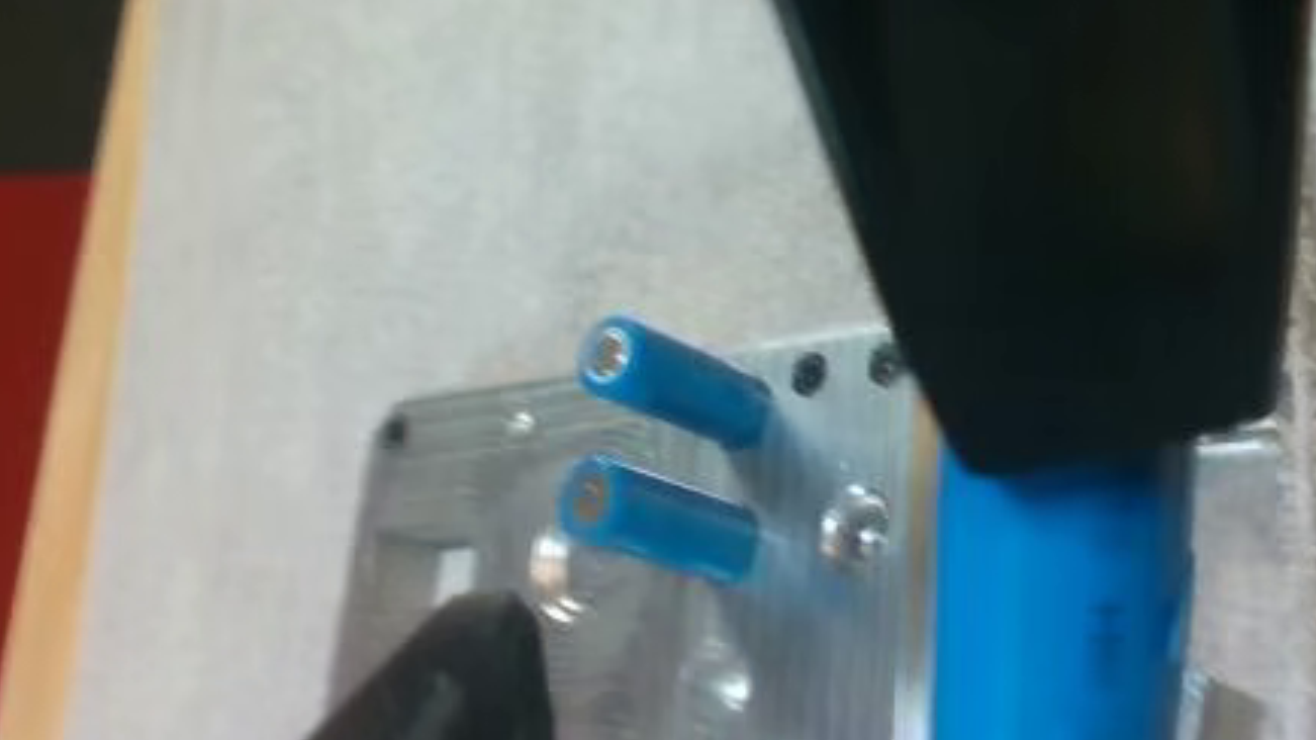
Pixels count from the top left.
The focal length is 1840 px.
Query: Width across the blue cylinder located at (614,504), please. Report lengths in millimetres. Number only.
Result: 16
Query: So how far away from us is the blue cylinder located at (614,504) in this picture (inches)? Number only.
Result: 15.1
